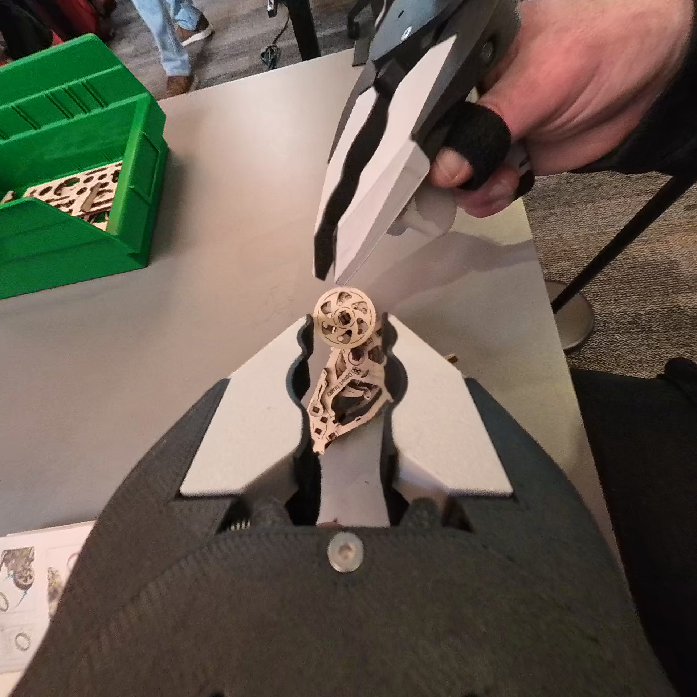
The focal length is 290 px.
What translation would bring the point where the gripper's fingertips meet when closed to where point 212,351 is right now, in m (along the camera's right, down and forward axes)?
(-0.120, 0.018, 0.106)

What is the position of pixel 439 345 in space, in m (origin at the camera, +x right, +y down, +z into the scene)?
(0.069, -0.002, 0.220)

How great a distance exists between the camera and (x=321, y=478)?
206 mm

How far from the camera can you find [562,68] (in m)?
0.121

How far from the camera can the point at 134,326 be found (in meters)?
0.285

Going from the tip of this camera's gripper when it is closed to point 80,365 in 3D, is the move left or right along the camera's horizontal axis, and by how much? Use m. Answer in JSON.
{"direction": "left", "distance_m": 0.259}

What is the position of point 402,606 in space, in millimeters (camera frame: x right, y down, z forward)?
(8, 38, 43)

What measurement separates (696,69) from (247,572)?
0.249m

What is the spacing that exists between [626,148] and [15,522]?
1.635ft

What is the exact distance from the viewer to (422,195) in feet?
0.464

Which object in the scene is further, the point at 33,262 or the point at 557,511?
the point at 33,262

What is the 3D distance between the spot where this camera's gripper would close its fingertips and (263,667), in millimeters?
128

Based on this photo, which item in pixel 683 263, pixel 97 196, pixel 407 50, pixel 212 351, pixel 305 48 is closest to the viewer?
pixel 407 50

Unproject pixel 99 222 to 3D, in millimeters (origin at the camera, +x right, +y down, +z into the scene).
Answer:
(-287, -145, 337)

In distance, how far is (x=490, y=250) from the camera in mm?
237

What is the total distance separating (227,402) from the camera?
3.31 inches

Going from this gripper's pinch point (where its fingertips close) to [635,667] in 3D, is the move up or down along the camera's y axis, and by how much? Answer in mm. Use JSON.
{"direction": "down", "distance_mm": 60}

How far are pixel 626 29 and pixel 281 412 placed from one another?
20.0cm

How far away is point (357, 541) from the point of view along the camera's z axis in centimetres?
5.1

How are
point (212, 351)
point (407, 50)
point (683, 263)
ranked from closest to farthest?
point (407, 50) < point (212, 351) < point (683, 263)

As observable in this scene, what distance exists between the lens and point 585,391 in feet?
0.821

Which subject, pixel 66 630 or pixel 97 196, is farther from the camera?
pixel 97 196

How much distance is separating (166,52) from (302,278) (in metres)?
2.222

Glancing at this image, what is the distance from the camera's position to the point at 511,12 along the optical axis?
10.3 cm

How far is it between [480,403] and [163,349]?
0.279m

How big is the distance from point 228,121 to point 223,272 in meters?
0.225

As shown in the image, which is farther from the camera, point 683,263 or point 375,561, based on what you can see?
point 683,263
